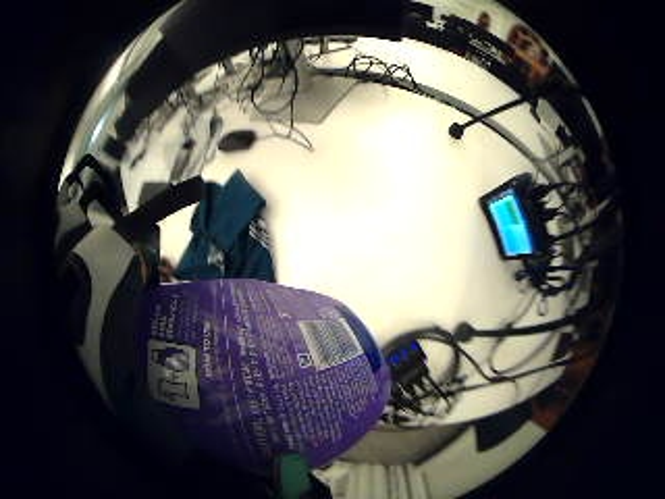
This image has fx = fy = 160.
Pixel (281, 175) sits 285 mm from the camera.
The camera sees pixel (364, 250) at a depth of 244 mm.
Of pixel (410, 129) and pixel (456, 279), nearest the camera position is pixel (456, 279).
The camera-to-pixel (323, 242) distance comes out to 254 mm.
